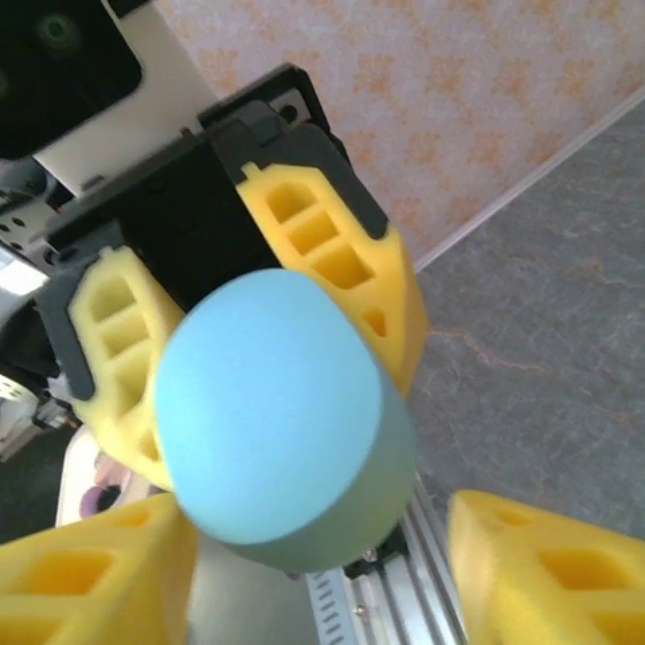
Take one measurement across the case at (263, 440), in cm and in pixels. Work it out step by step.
Actual size ≈ 3.8 cm
Edges: (178, 499), (379, 361)
Size in pixels = sqrt((379 - 178)^2 + (499 - 361)^2) = 244 px
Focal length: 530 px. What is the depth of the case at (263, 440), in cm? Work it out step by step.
Distance from the camera = focal length * actual size / size in pixels = 530 * 3.8 / 244 = 8.3 cm
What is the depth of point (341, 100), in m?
0.655
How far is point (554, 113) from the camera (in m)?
0.726
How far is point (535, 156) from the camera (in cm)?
75.9
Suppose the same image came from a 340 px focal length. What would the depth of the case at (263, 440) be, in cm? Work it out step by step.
Distance from the camera = focal length * actual size / size in pixels = 340 * 3.8 / 244 = 5.3 cm
